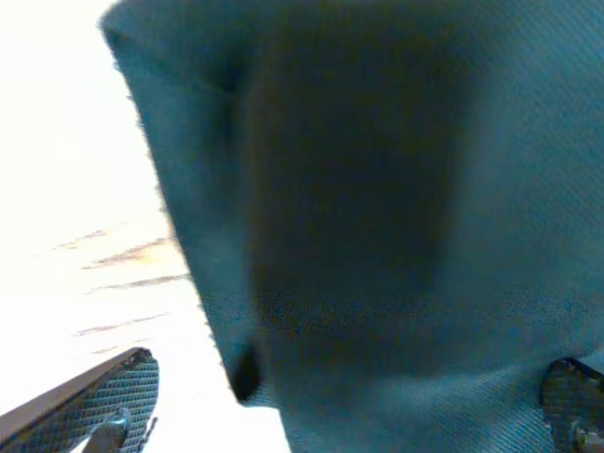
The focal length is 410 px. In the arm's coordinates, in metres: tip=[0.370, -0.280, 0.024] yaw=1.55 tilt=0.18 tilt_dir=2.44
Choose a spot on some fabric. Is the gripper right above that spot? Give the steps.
Fabric: pixel (379, 264)
Where the gripper would land: (347, 352)
Error right in the picture ≈ 0.007 m
Error up in the picture ≈ 0.024 m
Picture right, in the arm's axes = (cos(yaw), sin(yaw)) = (cos(1.55), sin(1.55)) = (0.021, 1.000)
Picture up, in the arm's axes = (-sin(yaw), cos(yaw)) = (-1.000, 0.021)
Move = error right × picture right + error up × picture up = 0.007 × (0.021, 1.000) + 0.024 × (-1.000, 0.021) = (-0.024, 0.008) m
New position = tip + move = (0.370, -0.280) + (-0.024, 0.008) = (0.346, -0.272) m
Length of the move = √((-0.024)² + 0.008²) = 0.025 m
Lined up (within 0.02 m)? 0.025 ≥ 0.02, so no
